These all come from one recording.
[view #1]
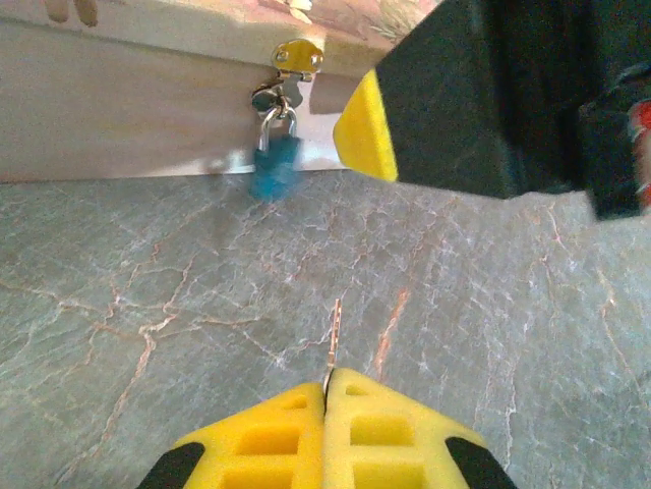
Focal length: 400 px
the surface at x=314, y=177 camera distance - 23 cm
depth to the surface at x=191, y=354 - 15 cm
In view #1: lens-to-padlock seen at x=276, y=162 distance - 18 cm
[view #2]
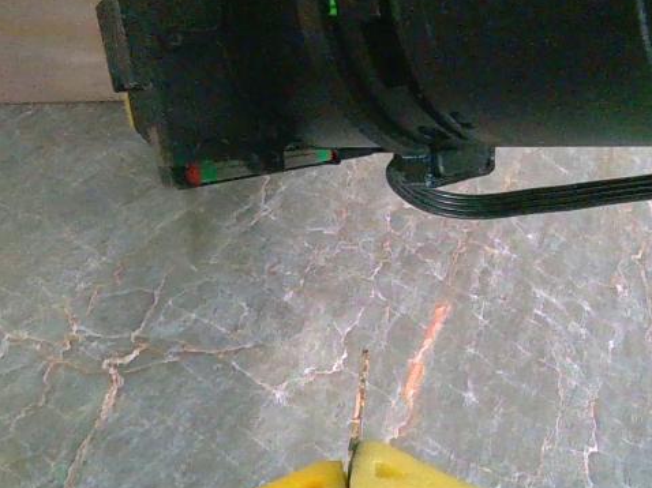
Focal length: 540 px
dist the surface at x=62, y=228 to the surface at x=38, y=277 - 2 cm
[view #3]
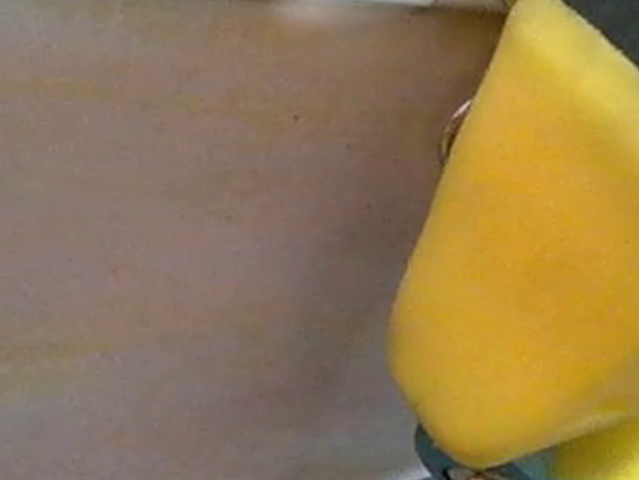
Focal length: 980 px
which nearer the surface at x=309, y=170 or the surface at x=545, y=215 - The surface at x=545, y=215
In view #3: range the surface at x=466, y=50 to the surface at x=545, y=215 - 4 cm
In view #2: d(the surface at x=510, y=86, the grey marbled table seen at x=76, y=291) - 15 cm
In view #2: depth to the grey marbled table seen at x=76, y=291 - 17 cm
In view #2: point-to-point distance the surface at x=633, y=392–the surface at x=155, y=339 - 22 cm
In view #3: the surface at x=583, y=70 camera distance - 8 cm
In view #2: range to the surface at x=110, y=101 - 22 cm
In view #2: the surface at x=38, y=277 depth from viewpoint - 17 cm
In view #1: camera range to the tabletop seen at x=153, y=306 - 15 cm
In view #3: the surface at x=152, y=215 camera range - 10 cm
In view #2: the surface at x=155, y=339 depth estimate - 17 cm
